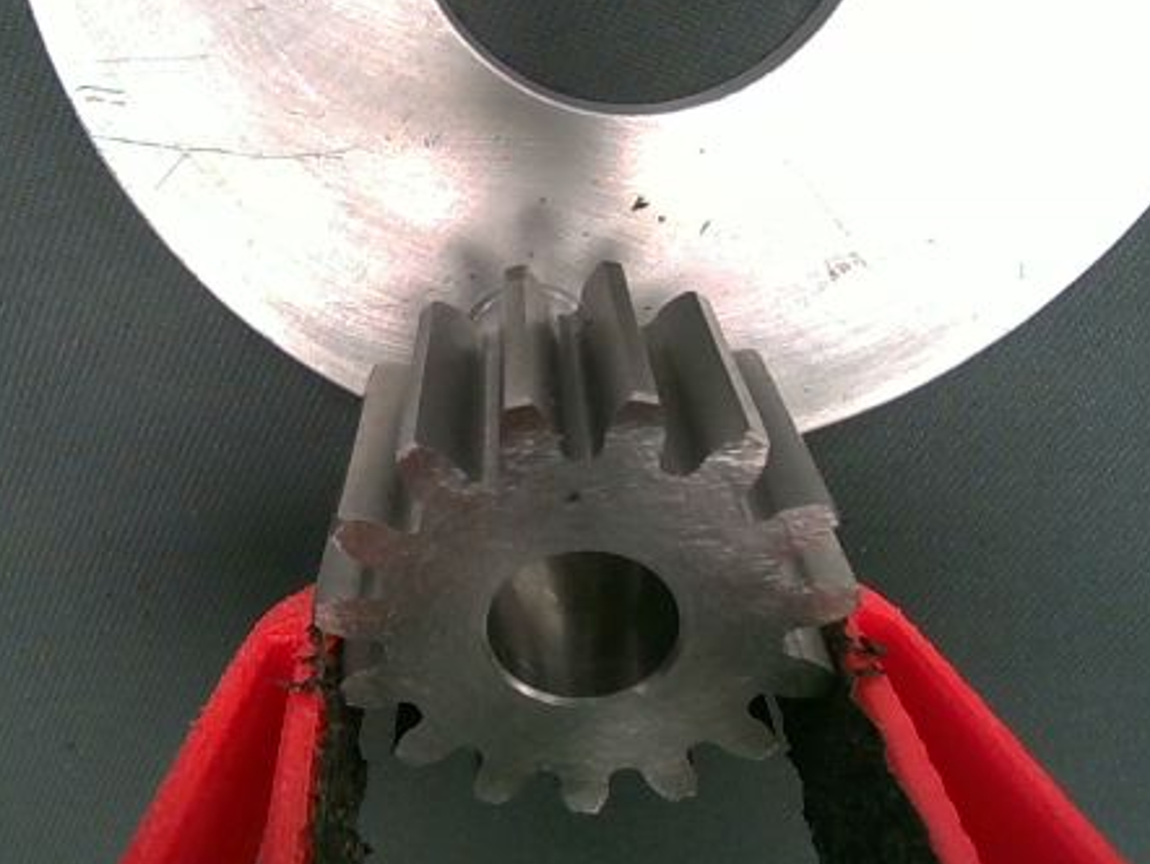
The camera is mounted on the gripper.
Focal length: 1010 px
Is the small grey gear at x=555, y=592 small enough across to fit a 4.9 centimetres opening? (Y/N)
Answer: Y.
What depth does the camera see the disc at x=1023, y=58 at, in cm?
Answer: It's 10.6 centimetres away.
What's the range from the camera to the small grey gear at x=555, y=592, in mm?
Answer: 84 millimetres.
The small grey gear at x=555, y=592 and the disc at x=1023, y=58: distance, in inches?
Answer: Looks like 3.0 inches.
